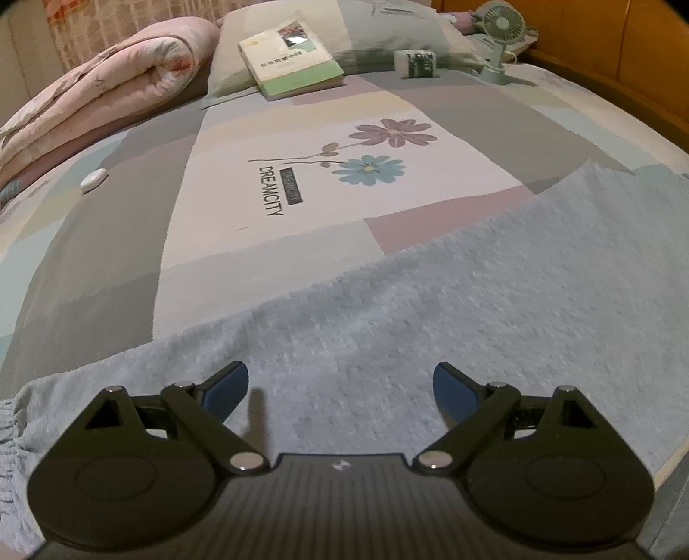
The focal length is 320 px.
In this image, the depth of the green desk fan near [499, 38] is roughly 19.1 inches.
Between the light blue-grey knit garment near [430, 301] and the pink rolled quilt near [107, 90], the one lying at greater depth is the pink rolled quilt.
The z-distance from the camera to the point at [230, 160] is 14.4 inches.
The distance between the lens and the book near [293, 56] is 21.6 inches.
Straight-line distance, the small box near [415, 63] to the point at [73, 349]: 28.6 inches.
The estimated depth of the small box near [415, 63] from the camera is 21.0 inches.
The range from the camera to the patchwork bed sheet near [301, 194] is 11.5 inches.
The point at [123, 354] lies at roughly 6.9 inches from the camera.
